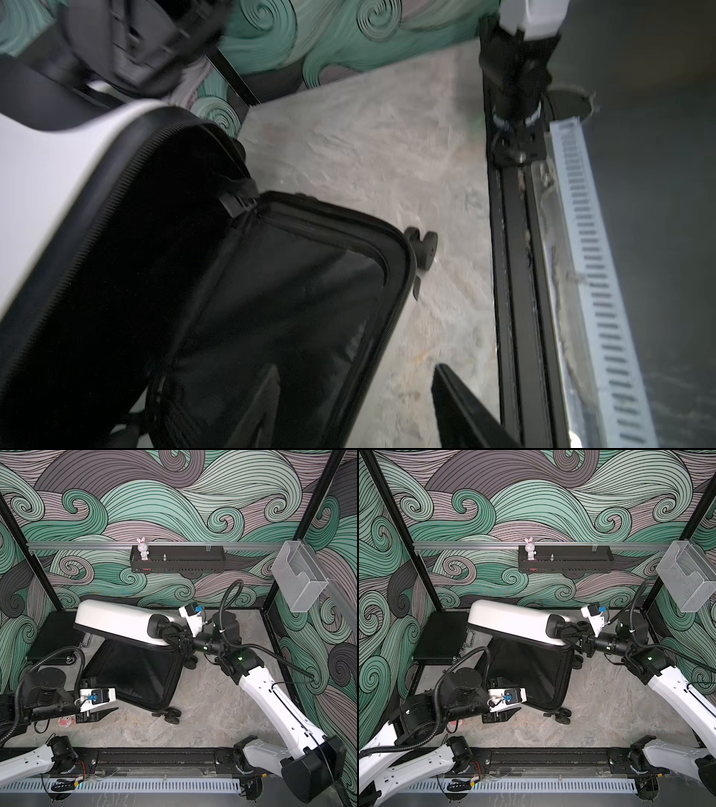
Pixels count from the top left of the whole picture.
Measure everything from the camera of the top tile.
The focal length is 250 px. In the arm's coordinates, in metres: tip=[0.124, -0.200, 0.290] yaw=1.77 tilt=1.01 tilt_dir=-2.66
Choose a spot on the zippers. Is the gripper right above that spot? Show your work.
Zippers: at (97, 228)
Spot straight below the gripper: (443, 366)
Offset right in the picture ≈ -0.143 m
Offset up in the picture ≈ 0.068 m
Picture right, in the arm's axes = (cos(yaw), sin(yaw)) = (cos(1.77), sin(1.77)) = (-0.198, 0.980)
Picture up, in the arm's axes = (-sin(yaw), cos(yaw)) = (-0.980, -0.198)
Move = offset right × picture right + offset up × picture up = -0.143 × (-0.198, 0.980) + 0.068 × (-0.980, -0.198) = (-0.038, -0.154) m
Goal = tip + move = (0.124, -0.200) + (-0.038, -0.154) = (0.086, -0.354) m
Length of the move = √((-0.038)² + (-0.154)²) = 0.159 m
Lined up (within 0.02 m)? 0.159 ≥ 0.02, so no
